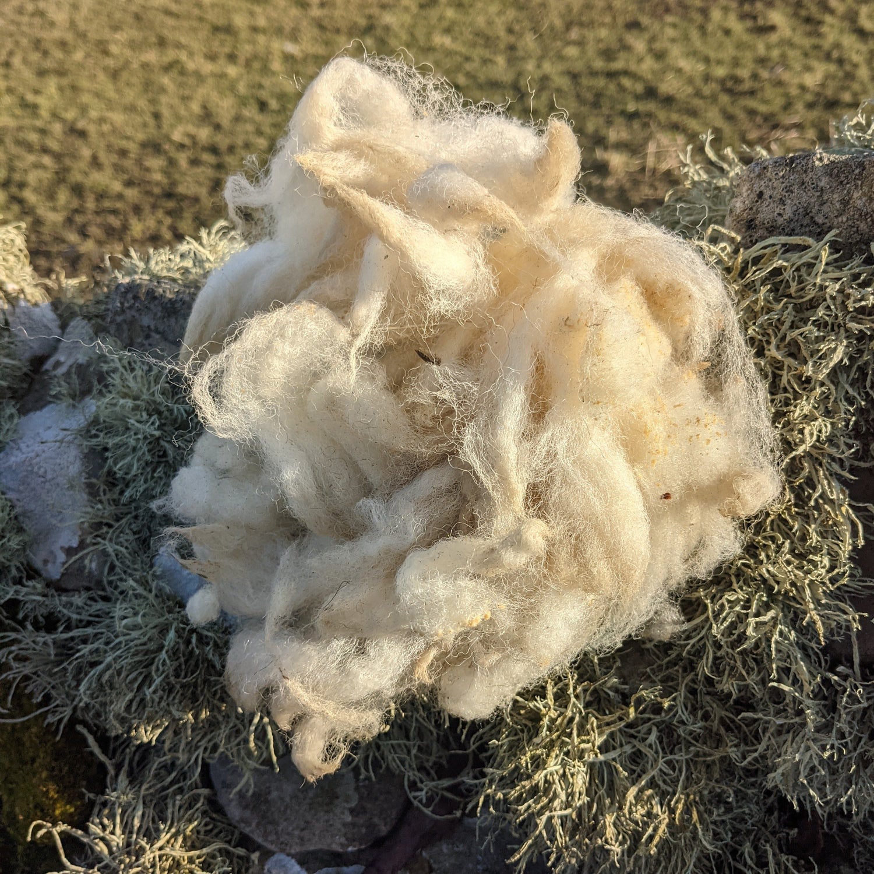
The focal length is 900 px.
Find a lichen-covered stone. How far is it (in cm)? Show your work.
Position in the image: (148, 314)
Opposite edges: (103, 317), (190, 310)
Size in the image = √((190 - 103)² + (317 - 310)²) = 87 px
Real size ≈ 3.8 cm
Depth = focal length × real size / size in the image = 900 × 3.8 / 87 = 39.3 cm
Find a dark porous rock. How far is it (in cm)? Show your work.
Position in the image: (309, 807)
Opposite edges: (218, 799), (400, 814)
Size in the image = √((400 - 218)² + (814 - 799)²) = 183 px
Real size ≈ 7.2 cm
Depth = focal length × real size / size in the image = 900 × 7.2 / 183 = 35.4 cm
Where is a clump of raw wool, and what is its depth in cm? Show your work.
Position in the image: (450, 415)
Opposite edges: (335, 767), (487, 111)
Size in the image = √((487 - 335)² + (767 - 111)²) = 673 px
Real size ≈ 20.9 cm
Depth = focal length × real size / size in the image = 900 × 20.9 / 673 = 27.9 cm
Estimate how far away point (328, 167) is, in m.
0.272
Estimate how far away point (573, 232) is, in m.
0.279
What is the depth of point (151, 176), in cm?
51.9
